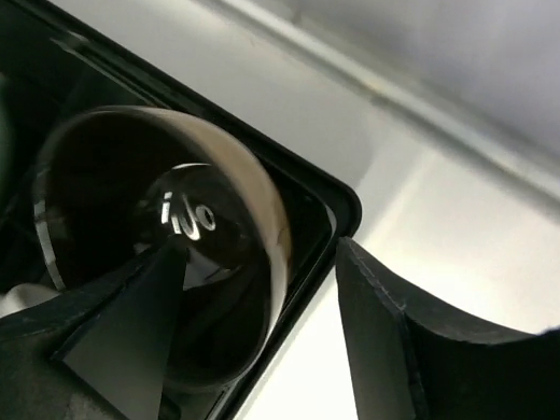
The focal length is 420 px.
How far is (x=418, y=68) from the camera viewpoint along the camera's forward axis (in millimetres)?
265

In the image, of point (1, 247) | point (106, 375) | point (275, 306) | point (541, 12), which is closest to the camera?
point (106, 375)

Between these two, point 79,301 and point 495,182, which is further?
point 495,182

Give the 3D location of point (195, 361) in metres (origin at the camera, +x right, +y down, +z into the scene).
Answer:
(-0.032, 0.057, 0.161)

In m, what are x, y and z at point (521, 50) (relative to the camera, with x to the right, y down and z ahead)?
(0.113, -0.075, 0.194)

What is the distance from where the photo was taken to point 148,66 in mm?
231

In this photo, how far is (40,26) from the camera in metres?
0.244

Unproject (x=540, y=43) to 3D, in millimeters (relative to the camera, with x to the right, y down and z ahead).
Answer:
(115, -73, 184)

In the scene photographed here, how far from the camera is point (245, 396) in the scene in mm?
242

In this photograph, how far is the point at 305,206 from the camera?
0.701 feet

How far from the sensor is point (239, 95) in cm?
27.8

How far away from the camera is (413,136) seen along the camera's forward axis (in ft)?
0.868

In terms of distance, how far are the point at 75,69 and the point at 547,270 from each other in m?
0.304

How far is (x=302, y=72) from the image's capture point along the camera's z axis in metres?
0.273

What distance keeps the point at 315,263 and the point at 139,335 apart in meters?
0.123

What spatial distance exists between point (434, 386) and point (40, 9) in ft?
0.929

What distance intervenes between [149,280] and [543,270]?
0.784 feet

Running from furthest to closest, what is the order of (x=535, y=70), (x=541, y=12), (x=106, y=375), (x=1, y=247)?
1. (x=1, y=247)
2. (x=535, y=70)
3. (x=541, y=12)
4. (x=106, y=375)

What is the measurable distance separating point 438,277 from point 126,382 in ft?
0.692

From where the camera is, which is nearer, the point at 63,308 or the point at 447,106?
the point at 63,308

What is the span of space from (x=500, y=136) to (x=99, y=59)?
9.68 inches

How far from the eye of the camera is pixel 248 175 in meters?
0.136

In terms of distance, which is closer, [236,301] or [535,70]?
[236,301]
